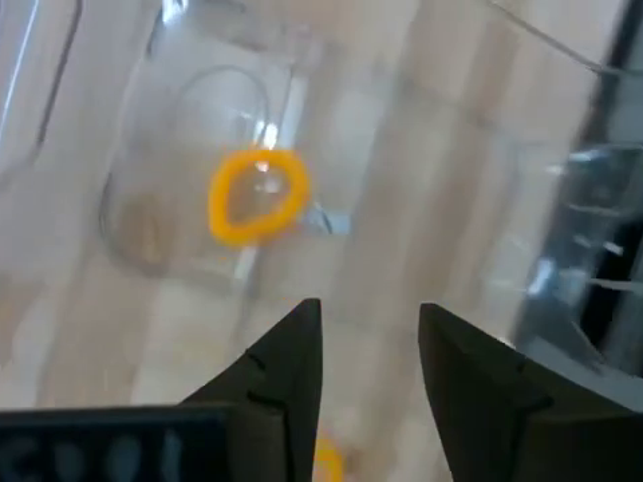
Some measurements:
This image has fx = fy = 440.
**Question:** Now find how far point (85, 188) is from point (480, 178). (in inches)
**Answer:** 8.7 in.

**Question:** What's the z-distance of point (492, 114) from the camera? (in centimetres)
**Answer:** 26.5 cm.

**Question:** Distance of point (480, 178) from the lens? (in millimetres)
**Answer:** 270 mm.

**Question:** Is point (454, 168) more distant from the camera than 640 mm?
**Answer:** No.

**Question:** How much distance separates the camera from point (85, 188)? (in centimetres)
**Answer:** 21.1 cm.

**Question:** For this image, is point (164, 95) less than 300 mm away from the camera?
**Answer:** Yes.

